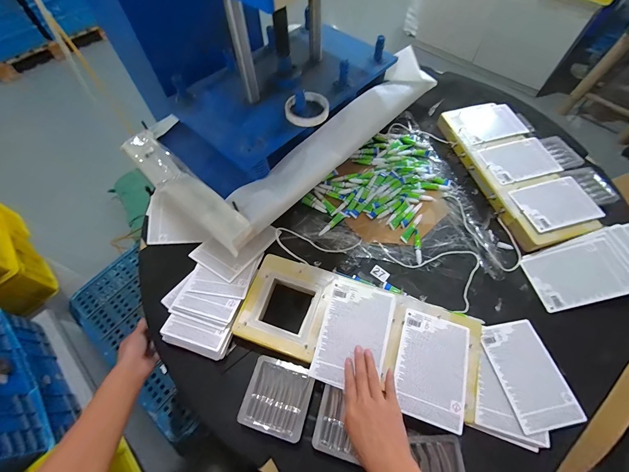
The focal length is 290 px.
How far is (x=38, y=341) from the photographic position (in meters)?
0.69

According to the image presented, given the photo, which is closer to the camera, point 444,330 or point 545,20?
point 444,330

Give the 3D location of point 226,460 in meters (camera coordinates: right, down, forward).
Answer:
(-0.280, 0.710, 0.908)

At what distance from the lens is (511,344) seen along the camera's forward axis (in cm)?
53.0

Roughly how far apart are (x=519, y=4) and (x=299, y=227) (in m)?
2.23

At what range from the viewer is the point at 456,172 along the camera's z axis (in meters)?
0.74

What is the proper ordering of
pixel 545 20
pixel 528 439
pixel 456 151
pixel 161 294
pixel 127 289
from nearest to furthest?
1. pixel 528 439
2. pixel 161 294
3. pixel 456 151
4. pixel 127 289
5. pixel 545 20

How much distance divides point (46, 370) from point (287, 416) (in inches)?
22.94

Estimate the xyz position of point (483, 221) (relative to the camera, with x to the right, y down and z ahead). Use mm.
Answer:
(393, -35, 667)

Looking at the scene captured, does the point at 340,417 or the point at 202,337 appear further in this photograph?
the point at 202,337

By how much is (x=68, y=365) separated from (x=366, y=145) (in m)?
0.95

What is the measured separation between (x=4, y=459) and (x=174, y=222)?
453mm

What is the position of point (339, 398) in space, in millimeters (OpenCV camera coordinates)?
(42, 269, 476)

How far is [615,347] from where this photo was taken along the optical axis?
54.1 centimetres

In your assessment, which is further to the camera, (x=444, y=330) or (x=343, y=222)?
(x=343, y=222)

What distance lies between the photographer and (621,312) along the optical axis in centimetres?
55.0

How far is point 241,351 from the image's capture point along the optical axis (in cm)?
53.7

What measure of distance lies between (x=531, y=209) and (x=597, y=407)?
38.1 cm

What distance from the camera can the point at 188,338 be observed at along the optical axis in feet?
1.69

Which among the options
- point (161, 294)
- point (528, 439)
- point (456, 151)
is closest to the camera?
point (528, 439)

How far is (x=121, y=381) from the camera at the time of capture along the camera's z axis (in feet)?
1.41

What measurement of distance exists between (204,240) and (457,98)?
2.710 feet

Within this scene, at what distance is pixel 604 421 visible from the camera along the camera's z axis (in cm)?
48.7
